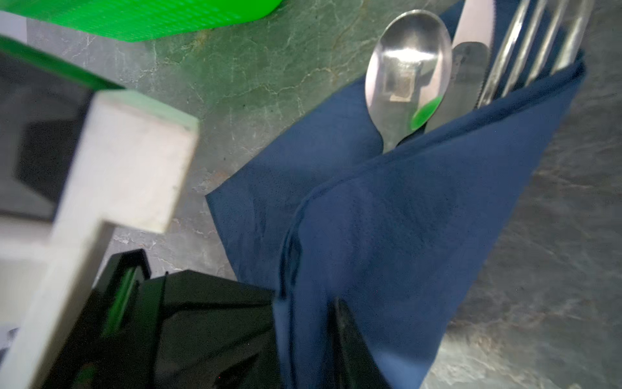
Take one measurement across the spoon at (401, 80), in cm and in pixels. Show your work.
Real size ≈ 3.5 cm
Edge pixels: (367, 70), (444, 93)
Apparent size = √((444 − 367)² + (93 − 70)²) = 80 px
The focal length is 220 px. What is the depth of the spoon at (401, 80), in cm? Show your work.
Distance from the camera = focal length × real size ÷ apparent size = 220 × 3.5 ÷ 80 = 9.6 cm
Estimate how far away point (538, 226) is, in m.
0.09
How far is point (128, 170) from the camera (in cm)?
5.0
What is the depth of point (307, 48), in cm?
12.8
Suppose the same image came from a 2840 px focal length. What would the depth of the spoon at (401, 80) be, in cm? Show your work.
Distance from the camera = focal length × real size ÷ apparent size = 2840 × 3.5 ÷ 80 = 124.2 cm
